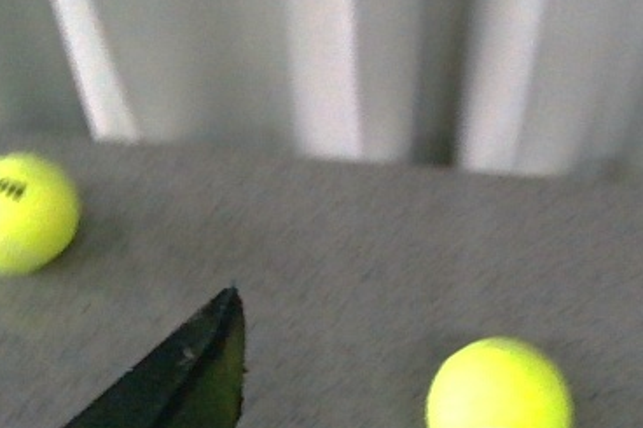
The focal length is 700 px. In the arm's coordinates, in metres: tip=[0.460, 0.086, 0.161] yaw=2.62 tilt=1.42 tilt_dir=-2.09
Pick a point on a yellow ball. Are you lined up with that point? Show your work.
Yellow ball: at (502, 414)
Where the gripper would land if lowered straight down: below the picture
Error right in the picture ≈ 0.036 m
Error up in the picture ≈ 0.100 m
Picture right, in the arm's axes = (cos(yaw), sin(yaw)) = (cos(2.62), sin(2.62)) = (-0.867, 0.498)
Picture up, in the arm's axes = (-sin(yaw), cos(yaw)) = (-0.498, -0.867)
Move = error right × picture right + error up × picture up = 0.036 × (-0.867, 0.498) + 0.100 × (-0.498, -0.867) = (-0.081, -0.069) m
Target = tip + move = (0.460, 0.086) + (-0.081, -0.069) = (0.379, 0.017) m
Distance to move = √((-0.081)² + (-0.069)²) = 0.106 m
Lined up (within 0.02 m)? 0.106 ≥ 0.02, so no
